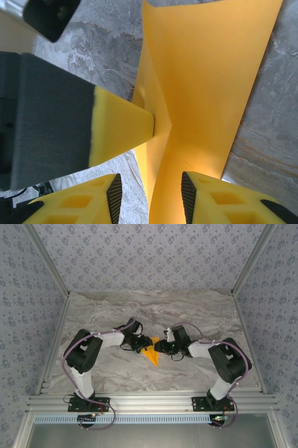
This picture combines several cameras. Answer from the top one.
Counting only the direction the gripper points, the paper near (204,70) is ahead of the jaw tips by 3.8 centimeters.
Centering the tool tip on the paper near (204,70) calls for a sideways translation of 3.1 centimeters to the right.
